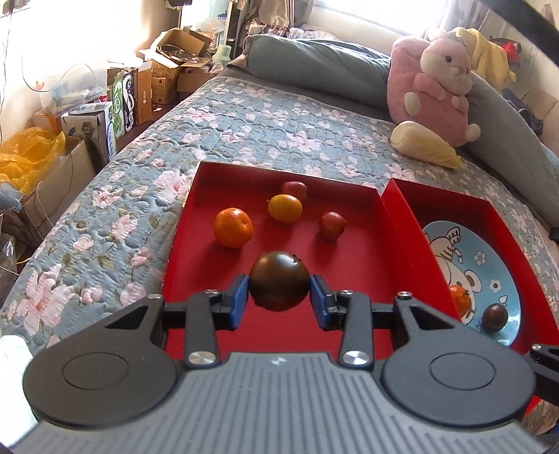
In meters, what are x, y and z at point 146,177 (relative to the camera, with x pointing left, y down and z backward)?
(0.171, -0.053, -0.301)

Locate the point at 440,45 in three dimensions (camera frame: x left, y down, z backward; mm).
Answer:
(-457, -498, -516)

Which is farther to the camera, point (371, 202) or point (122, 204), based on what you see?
point (371, 202)

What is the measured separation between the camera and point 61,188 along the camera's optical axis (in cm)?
63.8

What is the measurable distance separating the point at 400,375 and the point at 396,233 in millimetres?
261

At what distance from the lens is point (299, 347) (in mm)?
199

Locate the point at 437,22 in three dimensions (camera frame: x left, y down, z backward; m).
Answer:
(-1.376, -1.728, -1.463)

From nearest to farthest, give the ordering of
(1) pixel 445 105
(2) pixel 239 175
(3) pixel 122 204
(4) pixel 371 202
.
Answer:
(3) pixel 122 204
(2) pixel 239 175
(4) pixel 371 202
(1) pixel 445 105

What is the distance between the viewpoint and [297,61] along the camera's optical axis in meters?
0.659

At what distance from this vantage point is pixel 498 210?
480 millimetres

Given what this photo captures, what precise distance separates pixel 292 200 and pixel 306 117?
34.0 centimetres

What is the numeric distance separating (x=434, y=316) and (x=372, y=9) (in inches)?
103.20

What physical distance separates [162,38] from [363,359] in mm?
2075

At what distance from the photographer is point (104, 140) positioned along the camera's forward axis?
813 millimetres

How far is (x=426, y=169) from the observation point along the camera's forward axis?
0.512 metres

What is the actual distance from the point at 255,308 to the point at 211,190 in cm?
15.6

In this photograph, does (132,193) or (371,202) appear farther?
(371,202)

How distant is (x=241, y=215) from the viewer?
245 millimetres

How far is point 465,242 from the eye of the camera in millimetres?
324

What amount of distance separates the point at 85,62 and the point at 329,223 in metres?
1.145

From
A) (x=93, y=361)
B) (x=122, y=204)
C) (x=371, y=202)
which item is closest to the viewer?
(x=93, y=361)

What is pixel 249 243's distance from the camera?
266 mm
